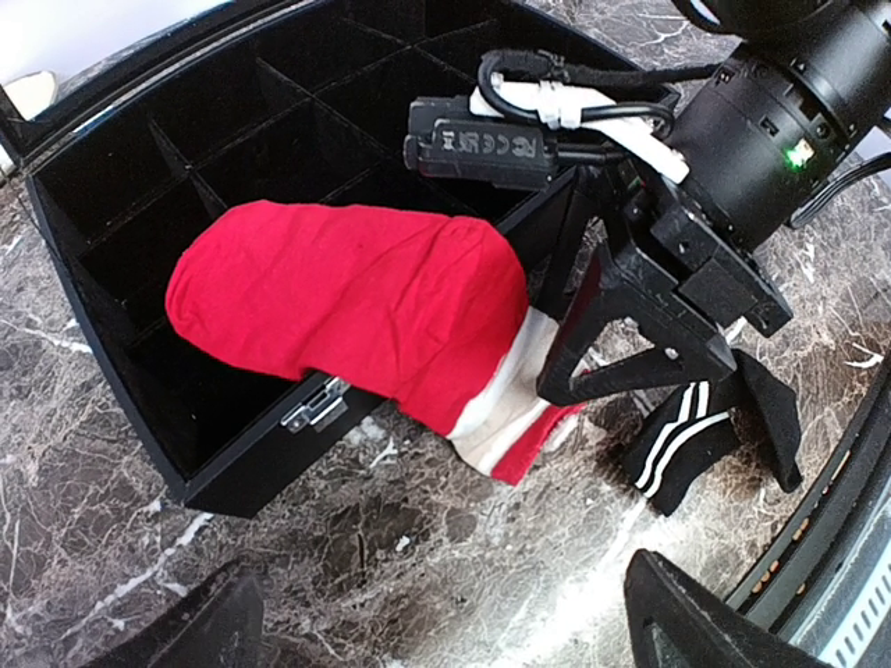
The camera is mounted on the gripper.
Looking at the black case at [265, 100], you'd find the gripper off to the right in this shot.
Horizontal move in the image needed to bring the fabric at [404, 305] to the black case at [265, 100]: left.
the depth move for the black case at [265, 100] to reach the case latch, relative to the camera, is closer
Considering only the image's vertical axis, the way the black case at [265, 100] lies from the fabric at [404, 305] is up.
the depth move for the black case at [265, 100] to reach the fabric at [404, 305], relative to the camera, is closer
Along the image's vertical axis, the black case at [265, 100] is displaced from the case latch in this direction: up.
